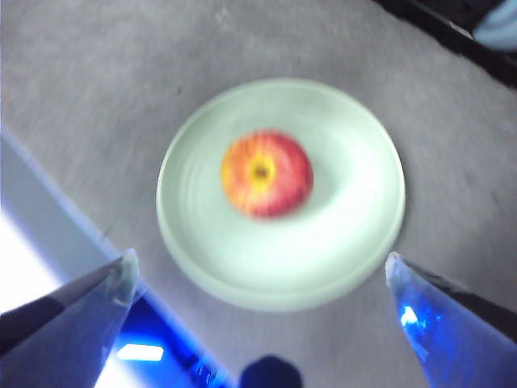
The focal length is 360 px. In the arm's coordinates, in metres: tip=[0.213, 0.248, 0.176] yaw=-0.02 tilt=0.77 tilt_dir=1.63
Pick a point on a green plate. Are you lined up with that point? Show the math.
Green plate: pixel (296, 260)
Going straight down, the gripper lands at: (277, 306)
Offset right in the image ≈ 0.016 m
Offset up in the image ≈ 0.035 m
Image right, in the arm's axes = (cos(yaw), sin(yaw)) = (cos(-0.02), sin(-0.02)) = (1.000, -0.020)
Image up, in the arm's axes = (-sin(yaw), cos(yaw)) = (0.020, 1.000)
Move = offset right · image right + offset up · image up = 0.016 · (1.000, -0.020) + 0.035 · (0.020, 1.000) = (0.017, 0.035) m
New position = tip + move = (0.213, 0.248) + (0.017, 0.035) = (0.230, 0.283) m
Length of the move = √(0.017² + 0.035²) = 0.039 m
Lined up (within 0.02 m)? 0.039 ≥ 0.02, so no
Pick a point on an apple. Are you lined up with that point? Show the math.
Apple: pixel (266, 170)
Going straight down, the gripper lands at: (277, 306)
Offset right in the image ≈ -0.006 m
Offset up in the image ≈ 0.093 m
Image right, in the arm's axes = (cos(yaw), sin(yaw)) = (cos(-0.02), sin(-0.02)) = (1.000, -0.020)
Image up, in the arm's axes = (-sin(yaw), cos(yaw)) = (0.020, 1.000)
Move = offset right · image right + offset up · image up = -0.006 · (1.000, -0.020) + 0.093 · (0.020, 1.000) = (-0.004, 0.093) m
New position = tip + move = (0.213, 0.248) + (-0.004, 0.093) = (0.209, 0.341) m
Length of the move = √((-0.004)² + 0.093²) = 0.093 m
Lined up (within 0.02 m)? 0.093 ≥ 0.02, so no
